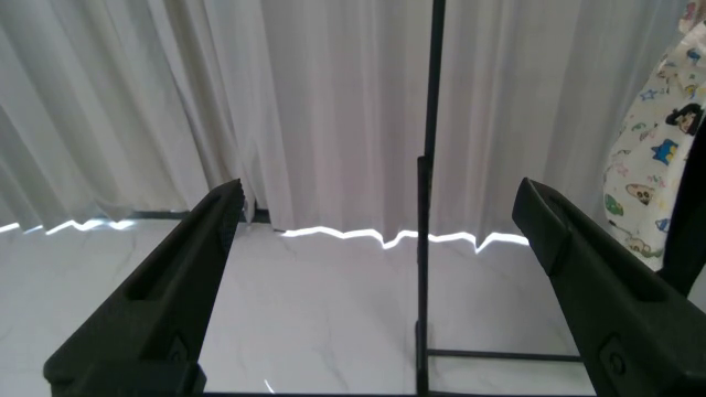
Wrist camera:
(1) How far away from the viewer does the point at x=212, y=118 sit?
Options: 1.5 meters | 0.4 meters | 0.7 meters | 0.2 meters
Solution: 1.5 meters
(2) Estimate the distance from the camera to the point at x=24, y=287.
Options: 3.2 meters | 1.6 meters
Solution: 1.6 meters
(3) The point at x=145, y=237 closer than the point at x=218, y=363?
Options: Yes | No
Solution: No
